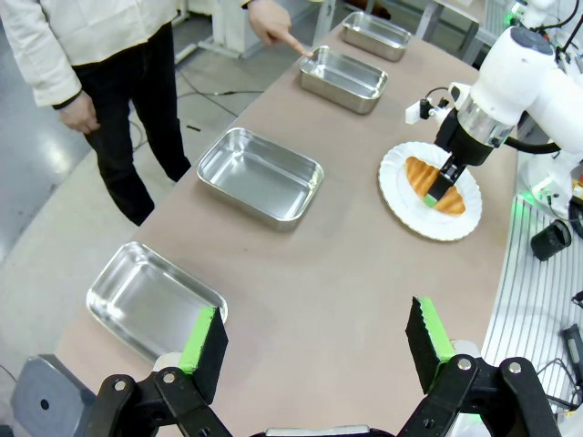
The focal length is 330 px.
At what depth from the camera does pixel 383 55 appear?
30.73 inches

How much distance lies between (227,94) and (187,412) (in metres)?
2.049

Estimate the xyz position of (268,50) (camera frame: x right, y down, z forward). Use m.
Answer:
(-0.166, -1.248, 2.160)

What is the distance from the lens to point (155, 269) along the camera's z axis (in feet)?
1.508

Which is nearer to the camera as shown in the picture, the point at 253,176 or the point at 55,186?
the point at 253,176

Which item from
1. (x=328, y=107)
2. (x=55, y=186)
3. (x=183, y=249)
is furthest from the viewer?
(x=55, y=186)

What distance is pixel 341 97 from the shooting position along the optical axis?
655mm

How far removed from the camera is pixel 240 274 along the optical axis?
1.601 ft

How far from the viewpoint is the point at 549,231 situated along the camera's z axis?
67.6 cm

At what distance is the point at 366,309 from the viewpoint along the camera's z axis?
483 millimetres

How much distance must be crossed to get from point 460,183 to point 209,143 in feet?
4.645

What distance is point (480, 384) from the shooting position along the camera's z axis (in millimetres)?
85

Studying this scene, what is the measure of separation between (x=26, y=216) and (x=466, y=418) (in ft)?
6.832

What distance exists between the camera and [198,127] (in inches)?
69.63

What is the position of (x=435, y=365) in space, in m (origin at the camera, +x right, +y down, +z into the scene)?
(0.050, 0.049, 0.100)

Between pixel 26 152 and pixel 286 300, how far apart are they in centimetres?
209.2

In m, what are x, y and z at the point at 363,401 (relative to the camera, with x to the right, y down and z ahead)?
(0.104, 0.256, 0.418)

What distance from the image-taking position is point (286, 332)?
455mm

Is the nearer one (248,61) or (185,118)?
(185,118)

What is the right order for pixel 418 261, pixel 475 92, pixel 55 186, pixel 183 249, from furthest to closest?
pixel 55 186 > pixel 418 261 > pixel 183 249 > pixel 475 92

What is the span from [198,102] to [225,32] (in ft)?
2.039

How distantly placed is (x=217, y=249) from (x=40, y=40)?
0.564 m

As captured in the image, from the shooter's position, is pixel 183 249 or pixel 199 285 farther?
pixel 183 249
